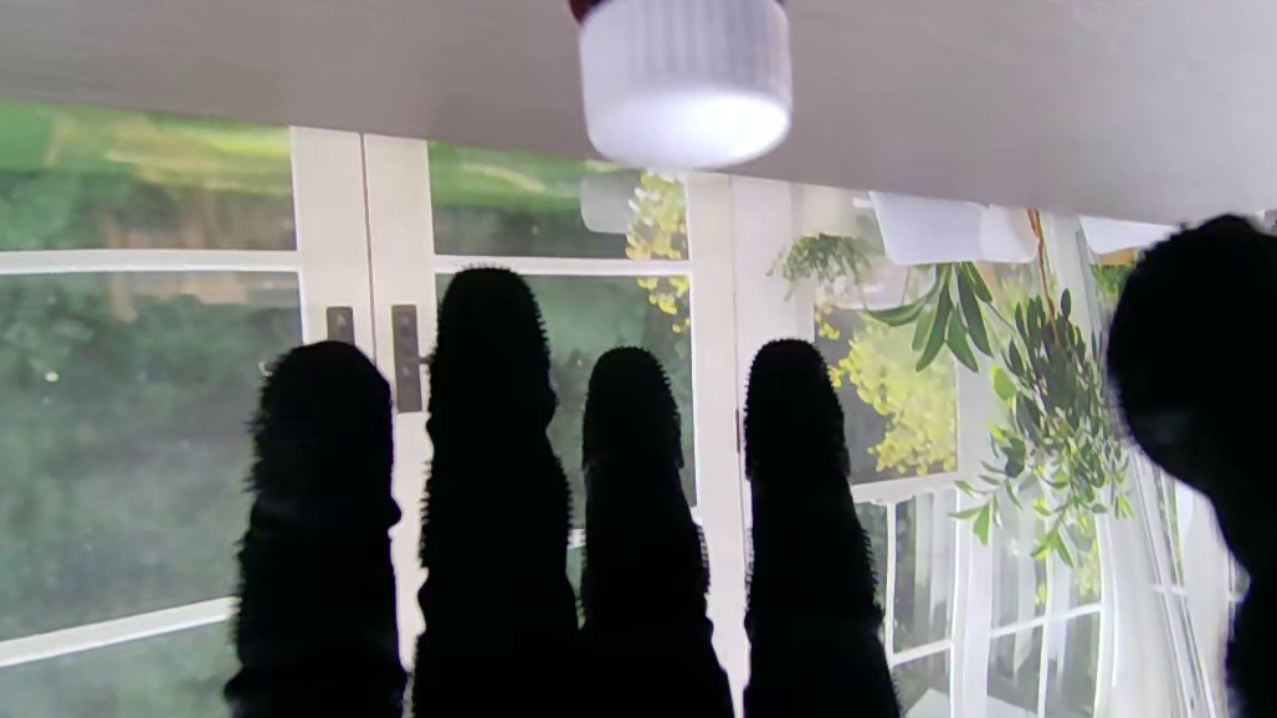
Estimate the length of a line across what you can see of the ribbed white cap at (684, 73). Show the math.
Physical span ≈ 2.8 cm
Opposite edges: (583, 78), (791, 68)
Span in the image = sqrt((791 - 583)^2 + (78 - 68)^2) = 208 px
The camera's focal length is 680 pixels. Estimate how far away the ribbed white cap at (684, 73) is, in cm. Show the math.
Depth = focal length * physical span / span in the image = 680 * 2.8 / 208 = 9.2 cm
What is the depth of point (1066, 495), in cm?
80.6
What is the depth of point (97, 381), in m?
0.392
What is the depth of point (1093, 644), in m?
0.841
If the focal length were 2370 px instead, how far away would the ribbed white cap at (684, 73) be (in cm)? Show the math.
Depth = focal length * physical span / span in the image = 2370 * 2.8 / 208 = 31.9 cm
